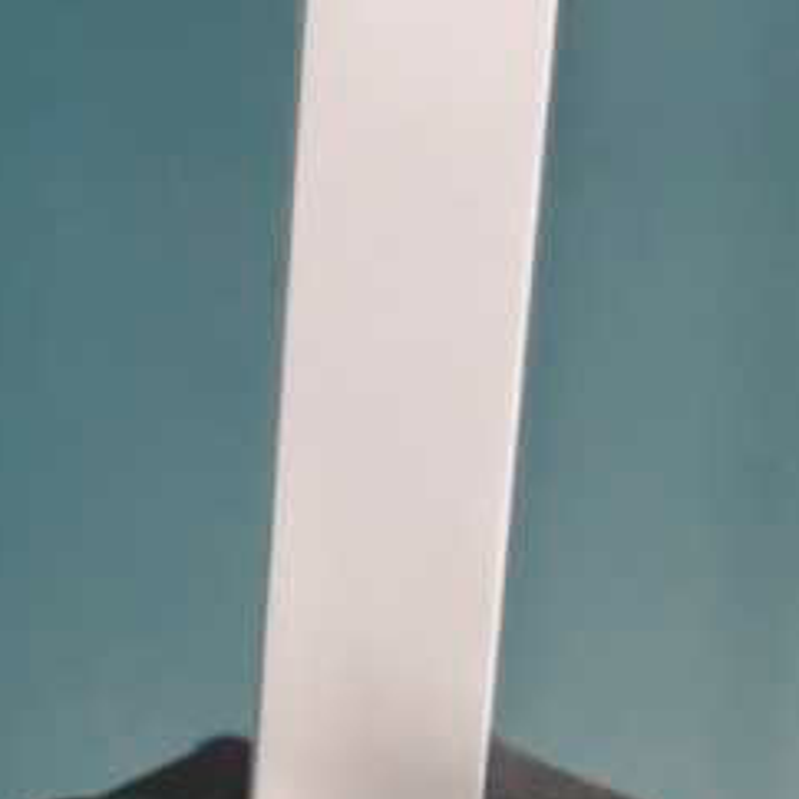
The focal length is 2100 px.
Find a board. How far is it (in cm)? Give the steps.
Pixel: (417, 387)
Endpoints: (265, 632), (496, 648)
Size in pixels = sqrt((496 - 265)^2 + (648 - 632)^2) = 232 px
Physical size: about 1.5 cm
Depth = focal length * physical size / size in pixels = 2100 * 1.5 / 232 = 13.6 cm
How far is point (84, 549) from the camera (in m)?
0.48
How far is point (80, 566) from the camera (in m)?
0.48
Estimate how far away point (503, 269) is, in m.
0.13
